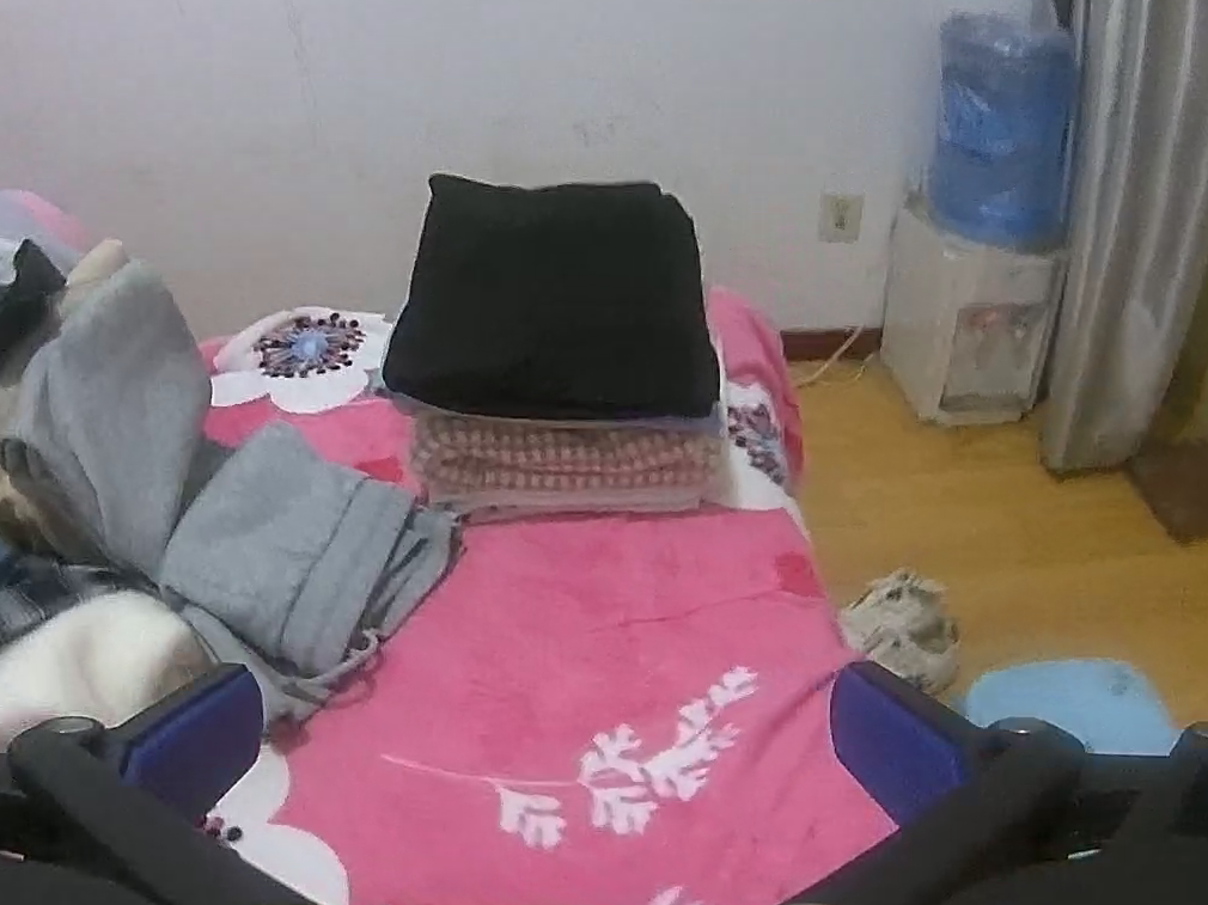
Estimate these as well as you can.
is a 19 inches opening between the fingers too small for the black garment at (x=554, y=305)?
No
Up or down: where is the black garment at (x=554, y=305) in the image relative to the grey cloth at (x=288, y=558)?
Up
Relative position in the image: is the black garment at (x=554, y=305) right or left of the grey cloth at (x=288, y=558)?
Right
